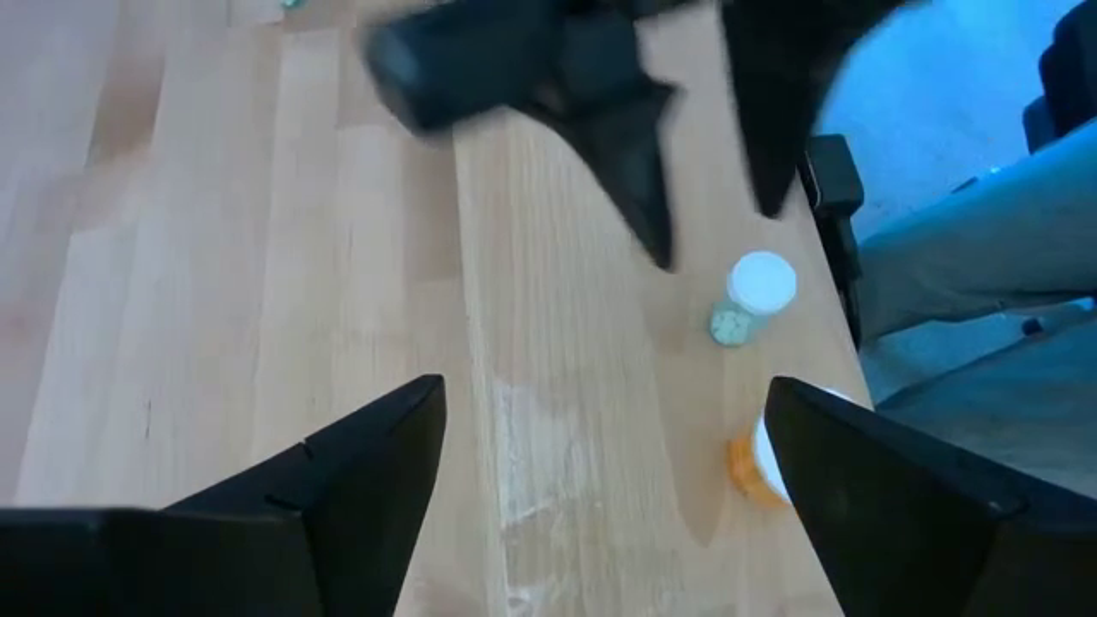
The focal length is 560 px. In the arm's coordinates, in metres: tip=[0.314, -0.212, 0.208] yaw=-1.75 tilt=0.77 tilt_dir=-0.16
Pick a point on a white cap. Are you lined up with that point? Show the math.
White cap: pixel (763, 275)
Going straight down, the gripper lands at: (583, 500)
Gap right in the image ≈ 0.077 m
Gap up in the image ≈ 0.082 m
Image right, in the arm's axes = (cos(yaw), sin(yaw)) = (cos(-1.75), sin(-1.75)) = (-0.178, -0.984)
Image up, in the arm's axes = (-sin(yaw), cos(yaw)) = (0.984, -0.178)
Move = gap right × image right + gap up × image up = 0.077 × (-0.178, -0.984) + 0.082 × (0.984, -0.178) = (0.067, -0.090) m
Target = tip + move = (0.314, -0.212) + (0.067, -0.090) = (0.381, -0.302) m
Length of the move = √(0.067² + (-0.090)²) = 0.112 m
Lined up (within 0.02 m)? 0.112 ≥ 0.02, so no
